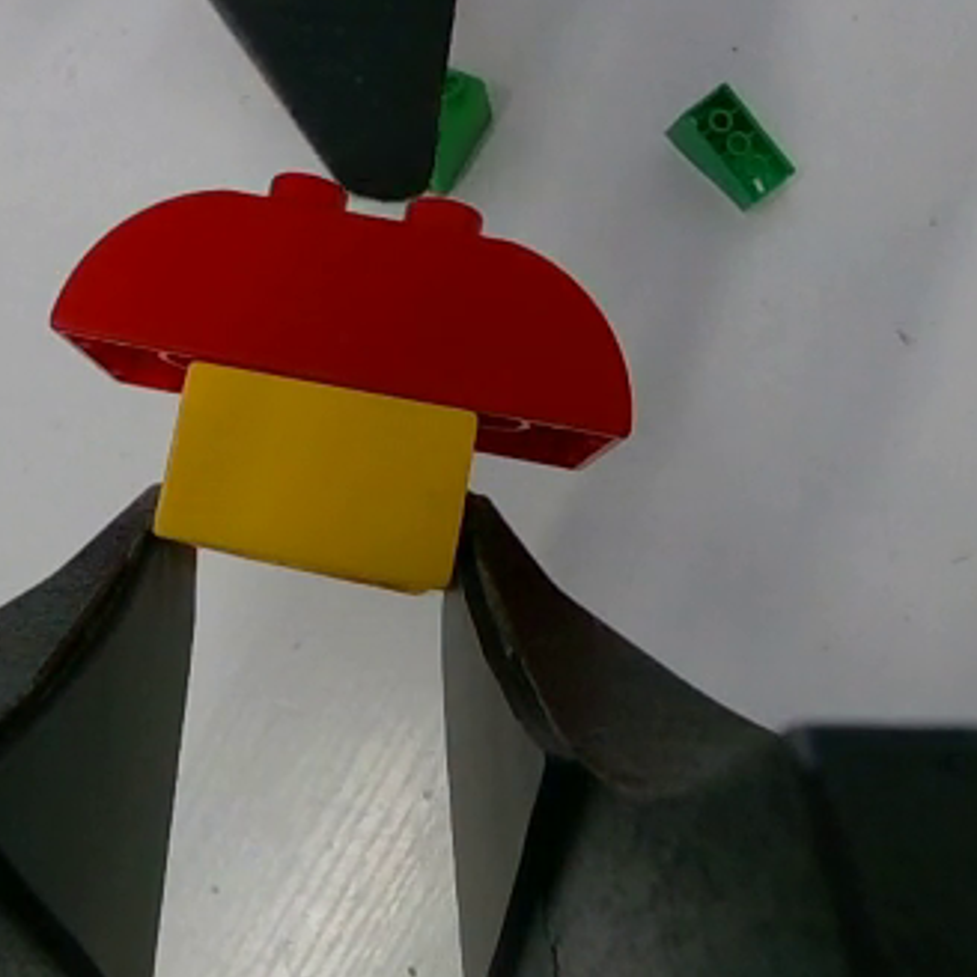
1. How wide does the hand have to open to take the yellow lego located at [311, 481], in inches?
about 0.7in
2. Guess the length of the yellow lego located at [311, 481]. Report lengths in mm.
about 31mm
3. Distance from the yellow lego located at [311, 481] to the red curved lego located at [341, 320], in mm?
about 17mm
